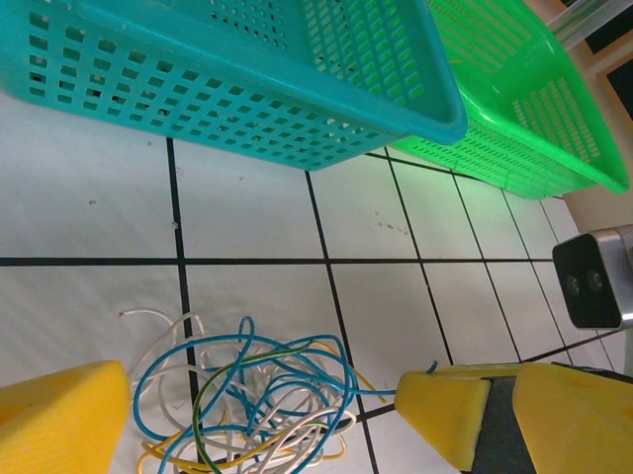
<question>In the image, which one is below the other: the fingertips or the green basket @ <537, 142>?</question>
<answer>In the image, the fingertips are below the green basket @ <537, 142>.</answer>
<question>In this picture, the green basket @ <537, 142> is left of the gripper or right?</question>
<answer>Looks like right.</answer>
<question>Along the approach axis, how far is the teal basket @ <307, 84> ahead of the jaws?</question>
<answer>Estimated 9.7 centimeters.</answer>
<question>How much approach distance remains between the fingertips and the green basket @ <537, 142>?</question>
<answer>The green basket @ <537, 142> is 25.2 centimeters ahead.</answer>
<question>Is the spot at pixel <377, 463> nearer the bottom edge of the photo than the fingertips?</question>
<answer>Yes.</answer>
